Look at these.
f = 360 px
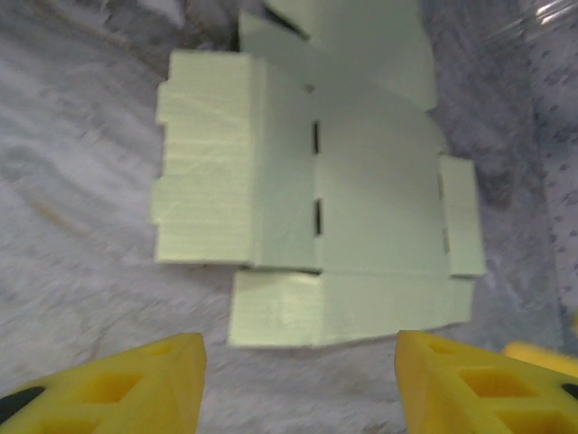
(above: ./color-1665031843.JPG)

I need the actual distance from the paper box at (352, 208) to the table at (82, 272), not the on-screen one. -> 13.9 cm
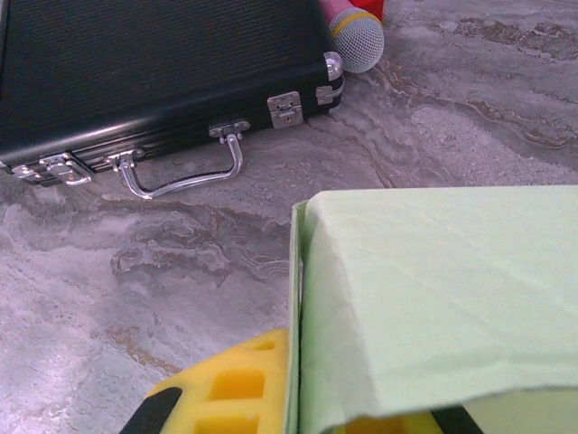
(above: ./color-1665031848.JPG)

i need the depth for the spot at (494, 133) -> 30.6 cm
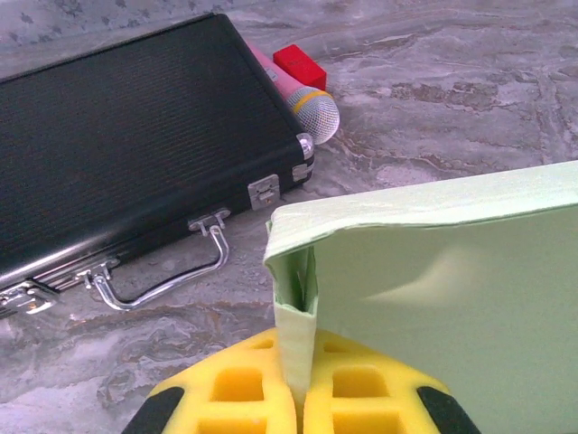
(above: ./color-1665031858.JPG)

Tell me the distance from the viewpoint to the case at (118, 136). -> 28.9 cm
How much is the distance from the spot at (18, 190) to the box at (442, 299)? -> 30.1 cm
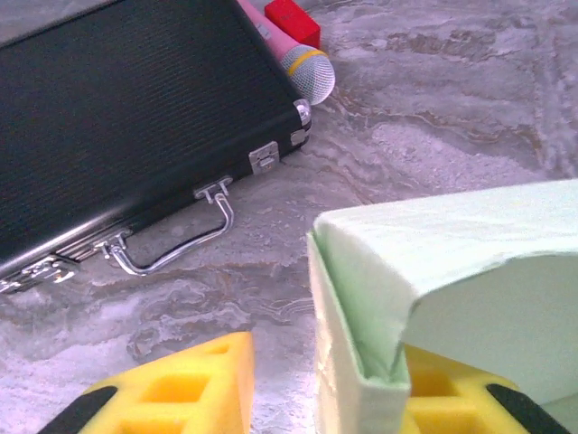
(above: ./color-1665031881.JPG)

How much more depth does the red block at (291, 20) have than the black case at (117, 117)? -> 7.5 cm
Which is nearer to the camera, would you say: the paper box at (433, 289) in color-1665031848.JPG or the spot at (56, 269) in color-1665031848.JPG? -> The paper box at (433, 289) in color-1665031848.JPG
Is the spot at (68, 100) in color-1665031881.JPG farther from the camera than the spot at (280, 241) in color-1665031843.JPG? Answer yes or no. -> Yes
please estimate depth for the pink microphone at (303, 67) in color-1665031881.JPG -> 32.0 cm
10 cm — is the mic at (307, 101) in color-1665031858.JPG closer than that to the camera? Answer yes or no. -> No
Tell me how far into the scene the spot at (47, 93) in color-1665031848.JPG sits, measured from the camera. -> 29.5 cm
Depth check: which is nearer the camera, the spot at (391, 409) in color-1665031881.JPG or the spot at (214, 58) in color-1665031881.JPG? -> The spot at (391, 409) in color-1665031881.JPG
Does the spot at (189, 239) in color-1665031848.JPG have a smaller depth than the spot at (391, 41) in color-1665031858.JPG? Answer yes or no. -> Yes
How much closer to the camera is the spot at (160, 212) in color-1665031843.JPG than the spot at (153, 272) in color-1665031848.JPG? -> 14.4 cm
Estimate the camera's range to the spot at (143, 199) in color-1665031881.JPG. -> 27.5 cm
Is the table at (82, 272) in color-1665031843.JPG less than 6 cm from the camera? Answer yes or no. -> No
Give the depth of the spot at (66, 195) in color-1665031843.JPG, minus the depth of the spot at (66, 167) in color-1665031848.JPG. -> -16.5 cm
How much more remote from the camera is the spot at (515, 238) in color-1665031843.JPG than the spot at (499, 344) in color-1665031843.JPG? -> 7.7 cm
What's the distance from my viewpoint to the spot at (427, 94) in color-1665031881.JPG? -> 36.8 cm
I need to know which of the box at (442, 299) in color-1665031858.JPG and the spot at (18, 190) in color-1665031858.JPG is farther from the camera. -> The spot at (18, 190) in color-1665031858.JPG
